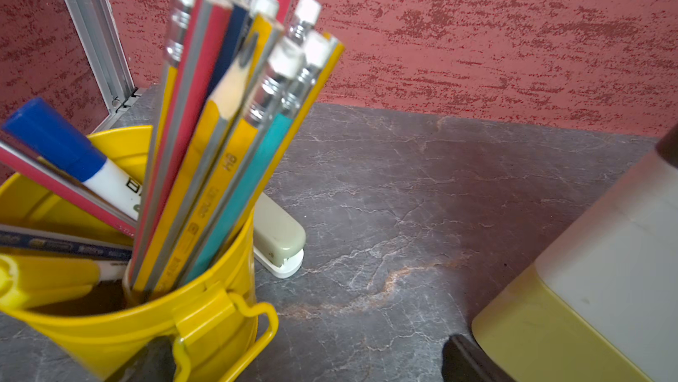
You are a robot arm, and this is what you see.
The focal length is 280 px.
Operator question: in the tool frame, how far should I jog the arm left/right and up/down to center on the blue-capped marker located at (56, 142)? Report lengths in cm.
left: 9.7, then up: 5.5
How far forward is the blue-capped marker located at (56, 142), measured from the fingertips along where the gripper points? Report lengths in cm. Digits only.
4.3
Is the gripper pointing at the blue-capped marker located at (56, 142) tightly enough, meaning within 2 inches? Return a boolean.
False
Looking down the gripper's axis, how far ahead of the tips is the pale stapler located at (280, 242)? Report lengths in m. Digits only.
0.096
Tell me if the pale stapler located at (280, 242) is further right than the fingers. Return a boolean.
False
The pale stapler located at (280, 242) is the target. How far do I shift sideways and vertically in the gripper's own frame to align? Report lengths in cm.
left: 1.8, then down: 2.9
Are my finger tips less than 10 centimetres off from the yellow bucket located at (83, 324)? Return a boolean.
True
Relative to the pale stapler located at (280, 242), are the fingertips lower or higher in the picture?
Lower
